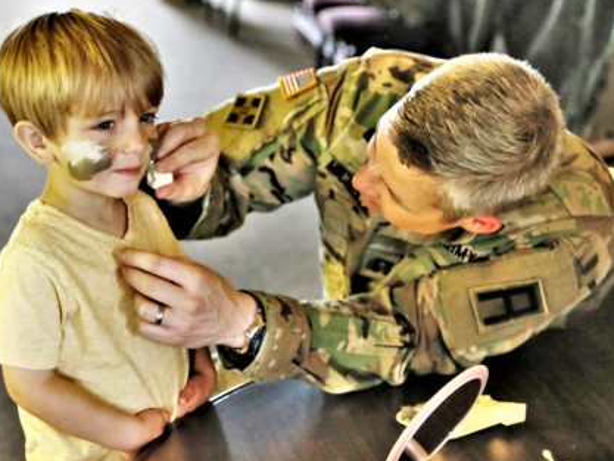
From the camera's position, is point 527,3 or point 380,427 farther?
point 527,3

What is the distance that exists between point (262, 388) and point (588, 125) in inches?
87.6

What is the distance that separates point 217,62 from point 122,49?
348 centimetres

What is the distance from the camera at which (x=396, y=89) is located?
5.00ft

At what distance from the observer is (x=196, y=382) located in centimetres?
129

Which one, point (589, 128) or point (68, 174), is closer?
point (68, 174)

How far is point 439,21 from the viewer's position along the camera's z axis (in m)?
3.26

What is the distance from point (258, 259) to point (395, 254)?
170cm

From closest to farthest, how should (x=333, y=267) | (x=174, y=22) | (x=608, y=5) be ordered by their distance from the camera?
(x=333, y=267)
(x=608, y=5)
(x=174, y=22)

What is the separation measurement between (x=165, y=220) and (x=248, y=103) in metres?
0.32

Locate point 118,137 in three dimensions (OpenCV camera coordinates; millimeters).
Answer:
(-208, -102, 1108)

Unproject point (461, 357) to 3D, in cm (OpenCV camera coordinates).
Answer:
(20, 16, 131)

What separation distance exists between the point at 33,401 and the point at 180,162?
411 mm

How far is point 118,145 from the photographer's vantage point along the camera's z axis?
1108 mm

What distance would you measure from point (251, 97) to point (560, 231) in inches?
20.2

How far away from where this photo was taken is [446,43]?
328 cm

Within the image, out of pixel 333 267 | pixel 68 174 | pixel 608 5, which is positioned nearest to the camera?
pixel 68 174

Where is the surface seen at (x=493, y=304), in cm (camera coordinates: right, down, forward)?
(24, 10, 131)

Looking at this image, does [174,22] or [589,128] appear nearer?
[589,128]

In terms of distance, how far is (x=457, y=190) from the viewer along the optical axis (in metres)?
1.28

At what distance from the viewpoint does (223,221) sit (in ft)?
5.18

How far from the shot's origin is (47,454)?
1.24 m

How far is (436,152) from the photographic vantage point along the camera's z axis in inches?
49.6
